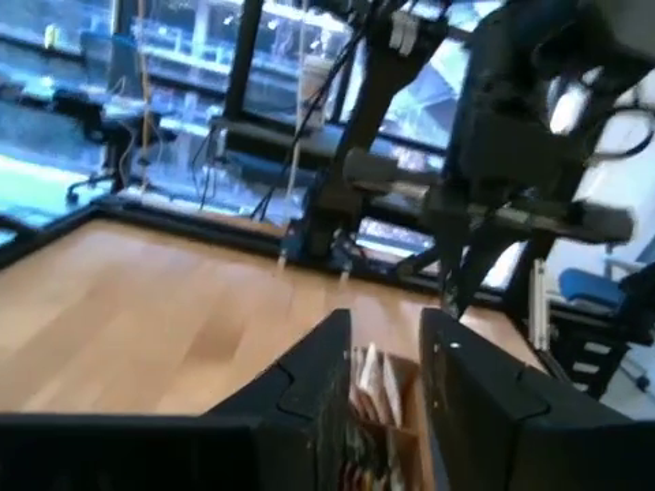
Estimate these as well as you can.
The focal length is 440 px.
How far is the surface at (415, 71) from where the picture was taken?
a: 0.54 meters b: 0.35 meters
-> a
How much farther from the viewer is the surface at (70, 40) than the surface at (565, 315)?
a: 1.97 meters b: 3.37 meters c: 1.15 meters
-> a
What's nearer the camera in this picture, the surface at (63, 25) or the surface at (302, 157)?
a: the surface at (302, 157) b: the surface at (63, 25)
-> a
